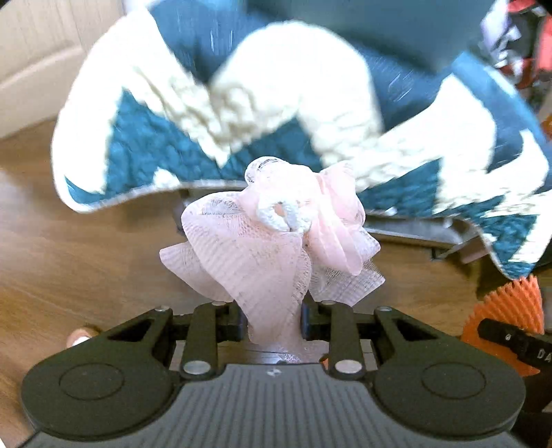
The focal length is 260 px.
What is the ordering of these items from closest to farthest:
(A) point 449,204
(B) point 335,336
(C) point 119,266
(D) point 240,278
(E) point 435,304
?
1. (B) point 335,336
2. (D) point 240,278
3. (A) point 449,204
4. (C) point 119,266
5. (E) point 435,304

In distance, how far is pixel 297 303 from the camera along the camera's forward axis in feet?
0.350

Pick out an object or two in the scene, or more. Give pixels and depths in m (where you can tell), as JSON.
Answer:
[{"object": "wooden floor", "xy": [69, 248], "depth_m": 0.421}, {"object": "pink mesh bath pouf", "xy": [273, 238]}, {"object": "teal-and-white zigzag blanket", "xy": [242, 103], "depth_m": 0.174}]

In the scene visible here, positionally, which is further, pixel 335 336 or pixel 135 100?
pixel 135 100

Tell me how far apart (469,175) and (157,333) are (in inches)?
11.52

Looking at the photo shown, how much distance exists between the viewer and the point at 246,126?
19.8cm

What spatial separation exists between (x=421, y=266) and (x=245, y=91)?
1.747 feet

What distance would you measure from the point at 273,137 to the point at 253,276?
13.5 cm

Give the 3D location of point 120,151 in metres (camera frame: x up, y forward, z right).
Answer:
(0.073, 0.203, -0.142)

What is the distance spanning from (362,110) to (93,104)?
213 mm

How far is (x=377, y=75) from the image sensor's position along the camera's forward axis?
0.145 metres

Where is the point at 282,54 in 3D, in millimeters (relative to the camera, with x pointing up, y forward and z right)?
(113, 140, 6)

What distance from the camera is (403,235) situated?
418 mm

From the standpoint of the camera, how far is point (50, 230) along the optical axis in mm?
424

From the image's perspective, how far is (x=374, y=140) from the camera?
0.627ft

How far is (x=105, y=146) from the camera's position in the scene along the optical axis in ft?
0.621

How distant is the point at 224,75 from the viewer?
0.151m
